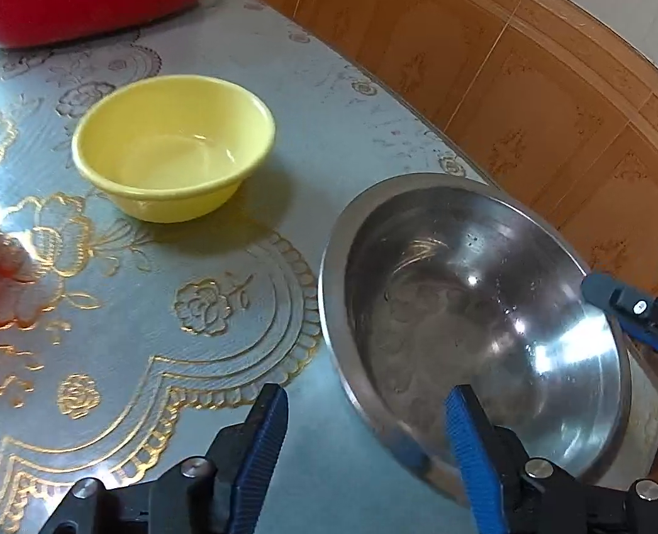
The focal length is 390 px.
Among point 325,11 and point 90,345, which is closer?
point 90,345

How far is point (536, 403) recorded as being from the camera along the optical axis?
7.32 inches

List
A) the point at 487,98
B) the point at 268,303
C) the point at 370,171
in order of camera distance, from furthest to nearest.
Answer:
the point at 487,98 → the point at 370,171 → the point at 268,303

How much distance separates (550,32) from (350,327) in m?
0.98

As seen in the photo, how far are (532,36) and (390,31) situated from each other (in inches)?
19.57

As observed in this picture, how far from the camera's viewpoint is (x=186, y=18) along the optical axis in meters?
0.39

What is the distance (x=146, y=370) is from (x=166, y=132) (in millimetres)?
157

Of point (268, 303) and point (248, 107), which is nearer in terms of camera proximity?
point (268, 303)

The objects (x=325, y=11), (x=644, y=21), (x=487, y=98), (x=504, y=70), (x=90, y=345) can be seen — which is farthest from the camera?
(x=325, y=11)

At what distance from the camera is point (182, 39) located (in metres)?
0.35

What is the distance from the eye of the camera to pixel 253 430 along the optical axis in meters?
0.09

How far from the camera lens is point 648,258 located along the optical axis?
0.71 m

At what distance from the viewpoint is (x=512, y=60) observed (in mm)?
820

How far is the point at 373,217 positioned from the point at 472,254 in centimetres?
8.0

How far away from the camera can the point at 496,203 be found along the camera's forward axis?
209 mm

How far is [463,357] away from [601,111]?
85.1 cm

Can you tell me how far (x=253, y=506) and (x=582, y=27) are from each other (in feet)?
3.37

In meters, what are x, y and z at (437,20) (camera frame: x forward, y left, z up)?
(0.938, -0.297, 0.735)

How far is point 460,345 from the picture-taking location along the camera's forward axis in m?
0.21

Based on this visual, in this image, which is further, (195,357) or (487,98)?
(487,98)

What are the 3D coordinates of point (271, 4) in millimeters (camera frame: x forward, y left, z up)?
(1289, 258, 1064)

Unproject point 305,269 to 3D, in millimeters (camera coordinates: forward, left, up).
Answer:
(215, 13, -2)

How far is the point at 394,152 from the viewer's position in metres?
0.30
